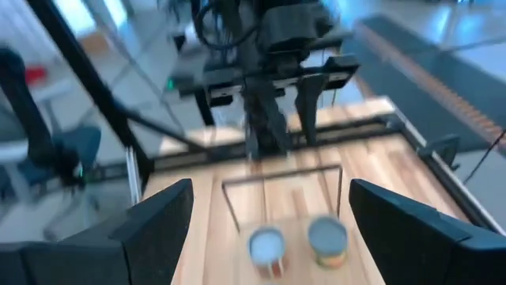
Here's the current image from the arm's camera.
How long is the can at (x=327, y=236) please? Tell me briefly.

Looks like 8.9 centimeters.

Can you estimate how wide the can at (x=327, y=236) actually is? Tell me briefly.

Just about 6.0 centimeters.

